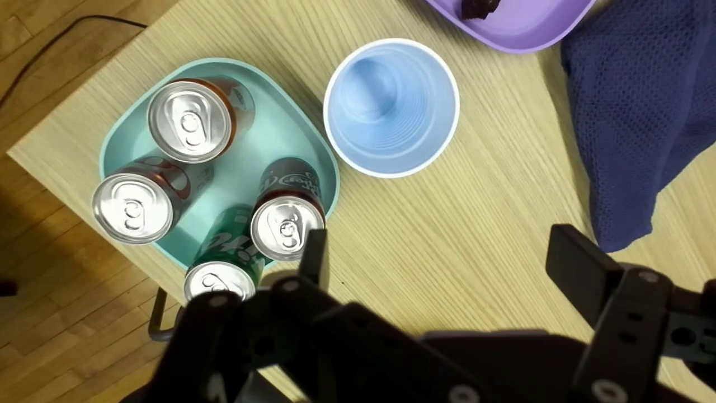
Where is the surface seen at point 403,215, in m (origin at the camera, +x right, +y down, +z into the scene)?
(0.044, 0.015, 0.431)

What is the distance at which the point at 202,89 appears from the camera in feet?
0.874

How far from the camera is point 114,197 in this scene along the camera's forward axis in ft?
0.931

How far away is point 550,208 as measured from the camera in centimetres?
44.4

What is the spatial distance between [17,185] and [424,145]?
124.7cm

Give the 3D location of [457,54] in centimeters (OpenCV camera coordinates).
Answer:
(8.9, -13.6, 37.8)

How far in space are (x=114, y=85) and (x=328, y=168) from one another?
200mm

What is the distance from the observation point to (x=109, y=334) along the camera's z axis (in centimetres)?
128.5

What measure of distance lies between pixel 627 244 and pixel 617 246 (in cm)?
1.0

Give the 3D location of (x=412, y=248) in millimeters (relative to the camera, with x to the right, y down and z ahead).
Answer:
(56, 51, 446)

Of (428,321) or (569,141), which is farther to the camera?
(428,321)

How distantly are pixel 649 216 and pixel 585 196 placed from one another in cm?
6.5

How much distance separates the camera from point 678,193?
0.451m

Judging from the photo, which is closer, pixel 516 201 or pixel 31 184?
pixel 516 201

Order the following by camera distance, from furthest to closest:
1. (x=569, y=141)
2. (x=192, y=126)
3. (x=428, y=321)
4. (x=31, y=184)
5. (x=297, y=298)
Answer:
(x=31, y=184) → (x=428, y=321) → (x=569, y=141) → (x=192, y=126) → (x=297, y=298)

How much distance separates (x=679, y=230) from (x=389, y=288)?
33.7cm

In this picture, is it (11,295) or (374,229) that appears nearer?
(374,229)

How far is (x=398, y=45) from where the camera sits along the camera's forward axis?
272 mm

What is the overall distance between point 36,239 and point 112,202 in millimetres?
1150

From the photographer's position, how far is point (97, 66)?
1.005m

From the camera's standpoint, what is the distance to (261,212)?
29.7 cm

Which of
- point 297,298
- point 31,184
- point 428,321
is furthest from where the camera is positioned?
point 31,184

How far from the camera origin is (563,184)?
43.6 centimetres
